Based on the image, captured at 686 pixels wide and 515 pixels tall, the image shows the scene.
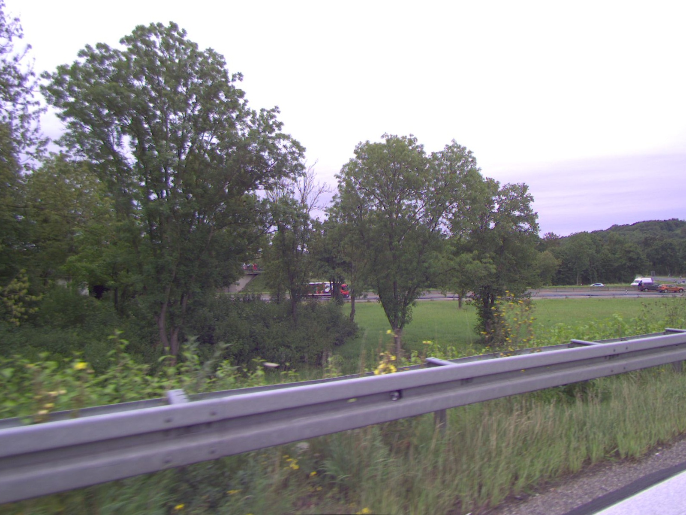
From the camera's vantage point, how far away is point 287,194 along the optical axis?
95.6 feet

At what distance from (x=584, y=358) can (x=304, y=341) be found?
2553 cm

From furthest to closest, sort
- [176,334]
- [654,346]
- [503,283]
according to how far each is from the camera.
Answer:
1. [503,283]
2. [176,334]
3. [654,346]

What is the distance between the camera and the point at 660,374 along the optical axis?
4.99 meters

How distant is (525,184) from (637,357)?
35684mm

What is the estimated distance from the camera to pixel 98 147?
22930 mm

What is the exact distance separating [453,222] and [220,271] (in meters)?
16.6

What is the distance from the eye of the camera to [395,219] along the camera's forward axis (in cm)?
2859

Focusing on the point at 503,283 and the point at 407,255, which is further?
the point at 503,283

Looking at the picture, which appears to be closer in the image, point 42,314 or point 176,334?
point 176,334

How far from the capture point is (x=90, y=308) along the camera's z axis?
1154 inches

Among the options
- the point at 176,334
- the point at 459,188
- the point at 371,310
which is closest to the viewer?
the point at 176,334

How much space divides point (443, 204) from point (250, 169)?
14939mm

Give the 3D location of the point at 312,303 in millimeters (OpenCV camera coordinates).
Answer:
(-2891, 4232, 40184)

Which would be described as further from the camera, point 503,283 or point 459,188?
point 503,283

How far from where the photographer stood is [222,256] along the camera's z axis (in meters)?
26.1

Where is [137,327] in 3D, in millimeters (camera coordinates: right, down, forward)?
(-14141, 4602, 29190)

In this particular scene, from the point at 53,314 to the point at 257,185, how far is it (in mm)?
17301

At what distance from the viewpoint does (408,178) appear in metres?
26.8

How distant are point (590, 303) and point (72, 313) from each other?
215 feet

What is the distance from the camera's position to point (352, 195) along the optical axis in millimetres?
29125

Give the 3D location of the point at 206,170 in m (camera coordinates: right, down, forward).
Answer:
(-7.21, -4.39, 22.39)

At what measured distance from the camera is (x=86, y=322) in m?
28.8
